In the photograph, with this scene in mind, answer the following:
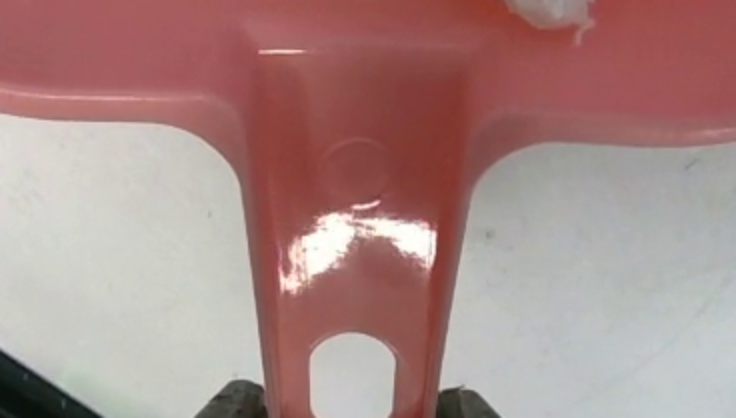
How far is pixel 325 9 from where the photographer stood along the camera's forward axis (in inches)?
4.25

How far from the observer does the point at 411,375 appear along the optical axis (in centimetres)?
12.3

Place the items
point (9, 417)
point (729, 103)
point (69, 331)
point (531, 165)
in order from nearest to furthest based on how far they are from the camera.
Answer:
point (729, 103) < point (531, 165) < point (69, 331) < point (9, 417)

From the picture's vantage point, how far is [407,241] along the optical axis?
112 millimetres

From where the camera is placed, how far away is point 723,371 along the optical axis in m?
0.252

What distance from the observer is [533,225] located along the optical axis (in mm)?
208

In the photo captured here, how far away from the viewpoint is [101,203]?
20.7 cm

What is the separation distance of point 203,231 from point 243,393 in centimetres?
9.0

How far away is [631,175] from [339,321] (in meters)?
0.102

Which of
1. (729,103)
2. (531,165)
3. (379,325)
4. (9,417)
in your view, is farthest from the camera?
(9,417)

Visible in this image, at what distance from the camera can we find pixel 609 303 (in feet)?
0.753

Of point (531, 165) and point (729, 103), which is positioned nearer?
point (729, 103)

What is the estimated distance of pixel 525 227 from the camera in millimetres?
209

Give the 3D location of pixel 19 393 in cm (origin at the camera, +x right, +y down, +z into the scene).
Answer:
(-11.2, 5.9, 27.4)

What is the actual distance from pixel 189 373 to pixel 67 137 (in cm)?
9.8

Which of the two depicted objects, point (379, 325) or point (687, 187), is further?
point (687, 187)

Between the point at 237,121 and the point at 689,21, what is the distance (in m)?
0.055

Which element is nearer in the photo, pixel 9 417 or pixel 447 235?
pixel 447 235

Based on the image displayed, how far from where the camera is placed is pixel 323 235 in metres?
0.111

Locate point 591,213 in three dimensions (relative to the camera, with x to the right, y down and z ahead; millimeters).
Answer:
(52, 1, 204)

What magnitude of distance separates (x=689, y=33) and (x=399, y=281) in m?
0.047

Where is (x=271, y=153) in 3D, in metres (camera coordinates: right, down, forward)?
(-0.011, -0.006, 0.104)

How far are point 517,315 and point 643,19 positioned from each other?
137 millimetres
